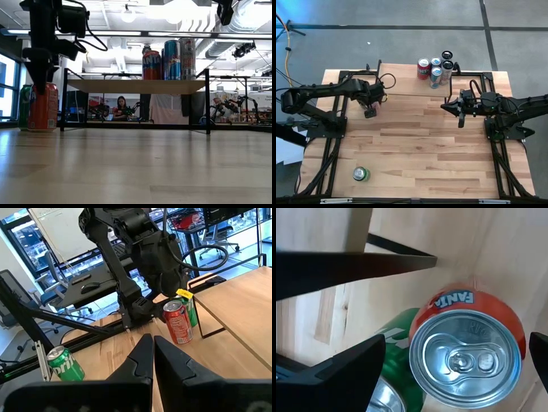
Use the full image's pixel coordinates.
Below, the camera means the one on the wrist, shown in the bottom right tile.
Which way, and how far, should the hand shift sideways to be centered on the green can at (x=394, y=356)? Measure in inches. Left by 1.4 in
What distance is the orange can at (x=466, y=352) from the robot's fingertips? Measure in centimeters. Approx. 2.6 cm
